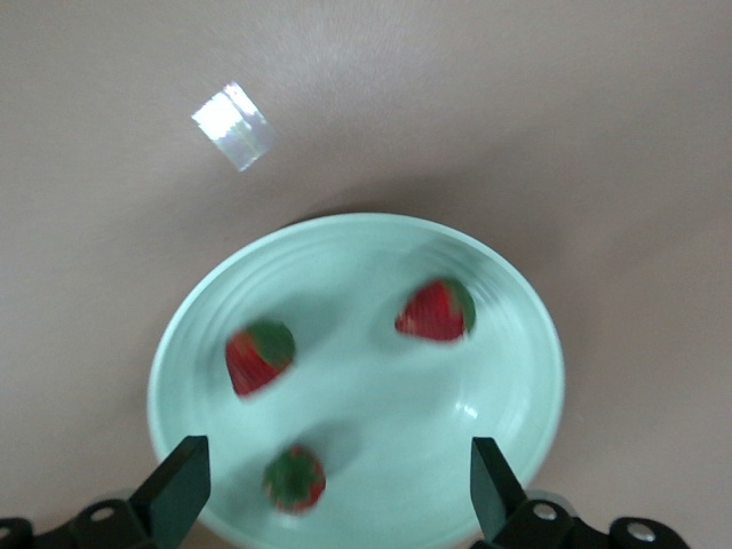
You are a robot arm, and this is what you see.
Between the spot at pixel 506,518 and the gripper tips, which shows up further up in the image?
The gripper tips.
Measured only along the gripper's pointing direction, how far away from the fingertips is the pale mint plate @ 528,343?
About 2.4 in.
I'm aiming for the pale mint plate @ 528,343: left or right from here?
Right.
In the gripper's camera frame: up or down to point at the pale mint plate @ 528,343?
Up.
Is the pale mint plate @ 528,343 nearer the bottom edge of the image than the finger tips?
No.
